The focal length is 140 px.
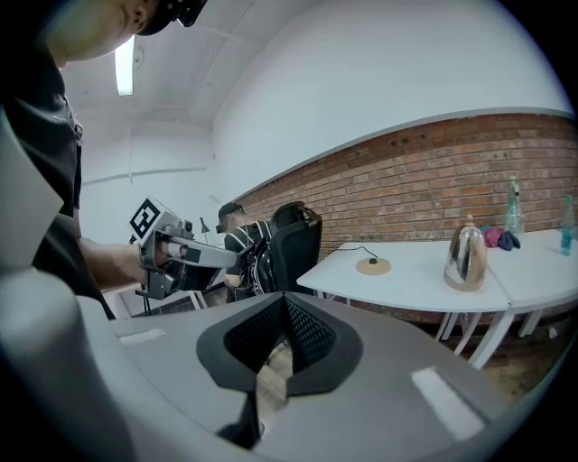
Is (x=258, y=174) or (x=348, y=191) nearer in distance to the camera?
(x=348, y=191)

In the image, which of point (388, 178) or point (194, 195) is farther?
point (194, 195)

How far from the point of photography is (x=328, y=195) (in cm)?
107.6

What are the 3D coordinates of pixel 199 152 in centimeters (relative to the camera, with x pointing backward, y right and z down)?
(-215.8, -166.1, -138.2)

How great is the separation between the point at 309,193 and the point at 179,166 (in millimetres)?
2299

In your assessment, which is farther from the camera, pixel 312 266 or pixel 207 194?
pixel 207 194

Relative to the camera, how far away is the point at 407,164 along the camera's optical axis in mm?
632

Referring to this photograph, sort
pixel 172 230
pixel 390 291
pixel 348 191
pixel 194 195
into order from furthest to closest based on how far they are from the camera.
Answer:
pixel 194 195
pixel 348 191
pixel 390 291
pixel 172 230

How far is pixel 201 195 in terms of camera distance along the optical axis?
2175 millimetres

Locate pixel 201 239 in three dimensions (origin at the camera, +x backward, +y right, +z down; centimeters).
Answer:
(-208.7, -143.1, 23.3)

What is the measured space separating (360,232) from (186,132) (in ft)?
10.64

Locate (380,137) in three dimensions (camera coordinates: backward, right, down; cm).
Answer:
(-70.2, 61.4, -57.8)

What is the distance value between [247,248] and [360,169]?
924 millimetres

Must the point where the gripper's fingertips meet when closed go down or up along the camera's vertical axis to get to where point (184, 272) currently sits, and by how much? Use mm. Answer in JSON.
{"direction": "down", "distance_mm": 27}

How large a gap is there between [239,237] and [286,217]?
0.32 m

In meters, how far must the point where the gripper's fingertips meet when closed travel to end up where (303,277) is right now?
0.58

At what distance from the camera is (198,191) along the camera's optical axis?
2135 millimetres

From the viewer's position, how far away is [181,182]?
75.77 inches

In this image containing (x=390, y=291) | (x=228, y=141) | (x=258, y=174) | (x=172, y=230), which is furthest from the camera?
(x=228, y=141)

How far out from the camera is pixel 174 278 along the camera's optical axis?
0.576 feet

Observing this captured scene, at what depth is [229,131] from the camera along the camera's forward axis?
1816mm

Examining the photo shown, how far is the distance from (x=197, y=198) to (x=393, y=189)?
2.64 m

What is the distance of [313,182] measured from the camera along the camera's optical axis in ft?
3.78

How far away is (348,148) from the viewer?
87.5cm

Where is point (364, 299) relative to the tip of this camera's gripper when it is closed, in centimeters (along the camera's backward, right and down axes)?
(-29.6, 27.4, 20.1)

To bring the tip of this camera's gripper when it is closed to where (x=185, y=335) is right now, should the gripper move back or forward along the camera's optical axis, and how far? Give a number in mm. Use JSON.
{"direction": "back", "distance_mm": 66}

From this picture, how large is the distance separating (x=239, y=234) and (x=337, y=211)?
74.7cm
